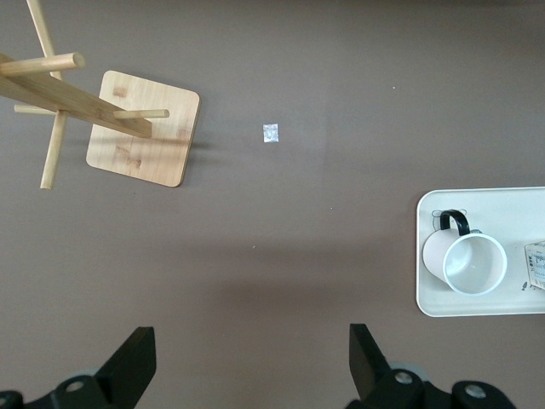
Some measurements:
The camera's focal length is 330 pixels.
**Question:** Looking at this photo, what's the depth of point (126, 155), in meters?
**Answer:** 0.546 m

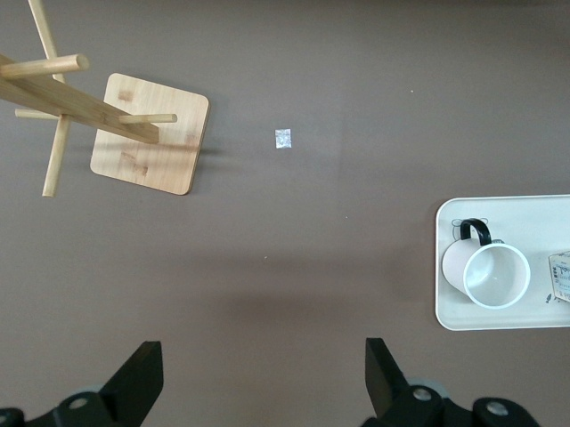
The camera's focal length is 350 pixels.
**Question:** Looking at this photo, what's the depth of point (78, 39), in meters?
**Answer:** 0.537 m

